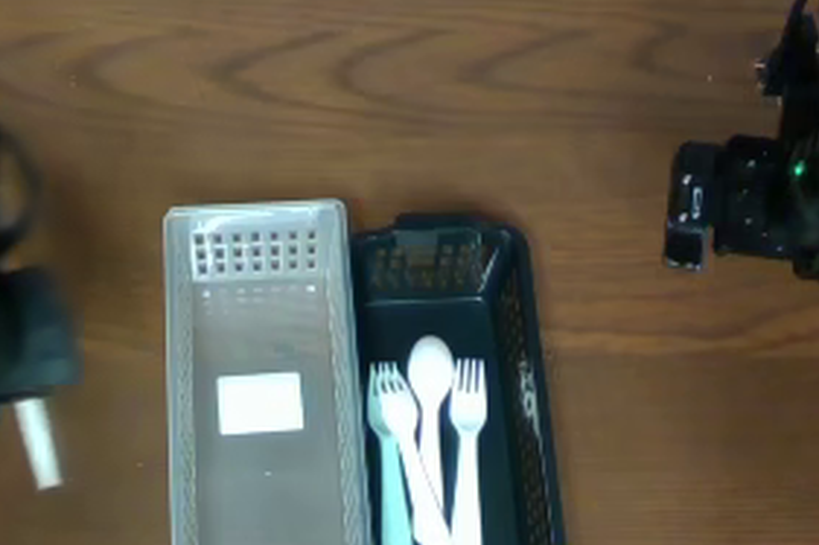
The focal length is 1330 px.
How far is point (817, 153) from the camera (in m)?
0.646
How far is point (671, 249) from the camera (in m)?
0.729
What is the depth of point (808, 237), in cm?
68.9
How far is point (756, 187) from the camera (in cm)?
70.8
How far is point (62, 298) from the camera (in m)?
0.709
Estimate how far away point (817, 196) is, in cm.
65.6
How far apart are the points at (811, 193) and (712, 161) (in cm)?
8.1
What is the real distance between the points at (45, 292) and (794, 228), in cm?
39.3
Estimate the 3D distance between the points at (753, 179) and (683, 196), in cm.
3.7
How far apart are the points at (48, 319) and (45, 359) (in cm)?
2.2
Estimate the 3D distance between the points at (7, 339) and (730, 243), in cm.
38.1
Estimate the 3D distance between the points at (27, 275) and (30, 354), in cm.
4.2
